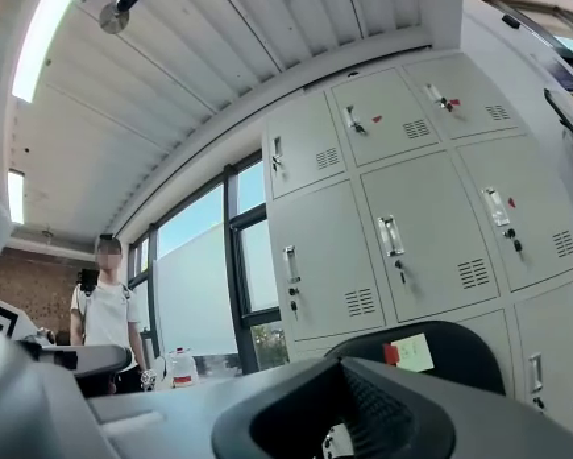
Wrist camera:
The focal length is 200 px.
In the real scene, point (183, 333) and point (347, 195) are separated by 2.290 m, point to point.
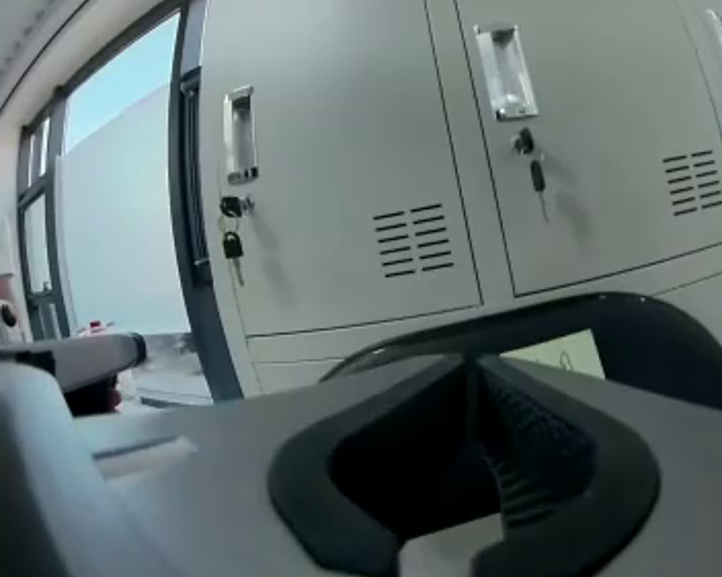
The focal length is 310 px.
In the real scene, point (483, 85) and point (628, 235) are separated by 0.197 m, point to point.
